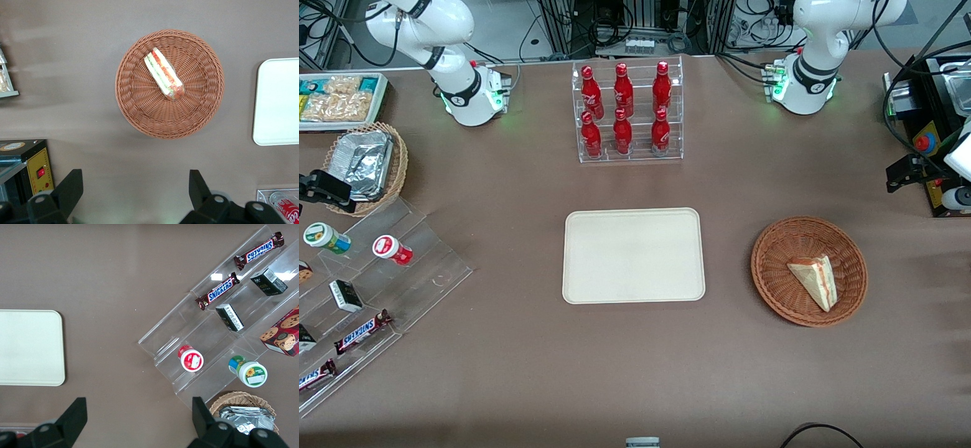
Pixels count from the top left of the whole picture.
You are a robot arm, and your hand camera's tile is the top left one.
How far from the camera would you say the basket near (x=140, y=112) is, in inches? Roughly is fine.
21
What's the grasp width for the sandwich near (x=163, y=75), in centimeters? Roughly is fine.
5
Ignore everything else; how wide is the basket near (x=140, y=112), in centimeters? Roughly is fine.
29
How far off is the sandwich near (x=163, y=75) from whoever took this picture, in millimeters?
433
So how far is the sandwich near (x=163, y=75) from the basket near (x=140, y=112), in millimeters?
155
